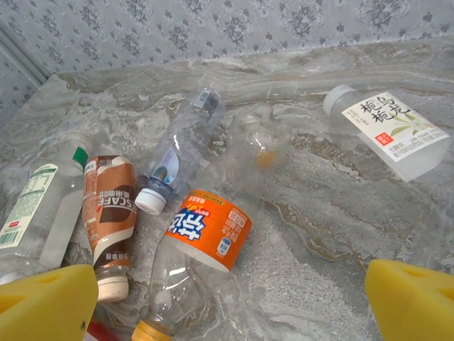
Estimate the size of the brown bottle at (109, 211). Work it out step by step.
Actual span ≈ 16.3 cm
Edge pixels: (109, 155), (109, 301)
Apparent span = 301 − 155 = 146 px
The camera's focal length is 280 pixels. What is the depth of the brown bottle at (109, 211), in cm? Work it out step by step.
Distance = focal length × actual span / apparent span = 280 × 16.3 / 146 = 31.3 cm
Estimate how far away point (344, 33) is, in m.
0.44
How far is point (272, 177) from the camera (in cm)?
32.6
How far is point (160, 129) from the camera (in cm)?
43.6
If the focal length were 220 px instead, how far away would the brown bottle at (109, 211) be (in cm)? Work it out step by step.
Distance = focal length × actual span / apparent span = 220 × 16.3 / 146 = 24.6 cm
